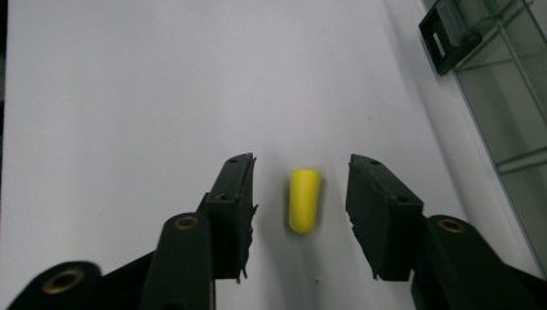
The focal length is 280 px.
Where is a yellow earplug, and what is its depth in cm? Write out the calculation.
Position in the image: (305, 177)
Opposite edges: (303, 233), (306, 170)
Span in pixels = sqrt((306 - 303)^2 + (233 - 170)^2) = 63 px
Real span: about 2.4 cm
Distance = focal length * real span / span in pixels = 280 * 2.4 / 63 = 10.7 cm
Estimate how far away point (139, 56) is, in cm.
14.3
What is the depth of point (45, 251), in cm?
12.1
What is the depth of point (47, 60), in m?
0.146
